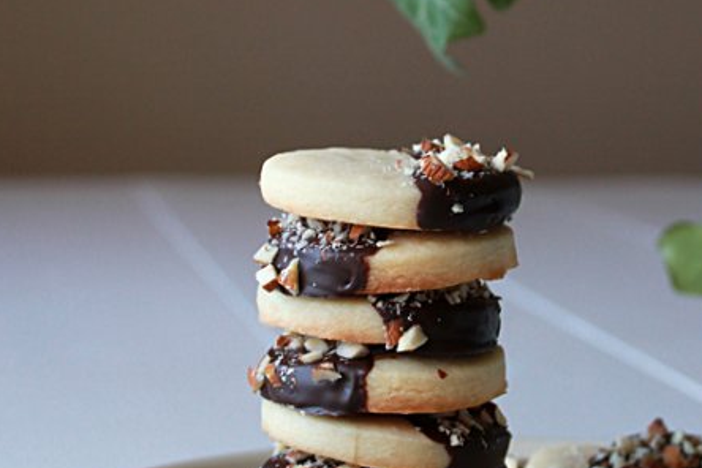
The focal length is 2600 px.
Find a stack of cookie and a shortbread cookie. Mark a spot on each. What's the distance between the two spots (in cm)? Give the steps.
Stack of cookie: pixel (383, 397), depth ≈ 60.2 cm
Shortbread cookie: pixel (396, 187), depth ≈ 59.5 cm
Offset across the image ≈ 4.8 cm
Depth offset = 60.2 - 59.5 = 0.7 cm
Distance = sqrt(offset across the image^2 + depth offset^2) = sqrt(4.8^2 + 0.7^2) = 4.9 cm
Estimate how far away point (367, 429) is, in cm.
60.6
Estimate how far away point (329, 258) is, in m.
0.602
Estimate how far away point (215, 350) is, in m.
1.022
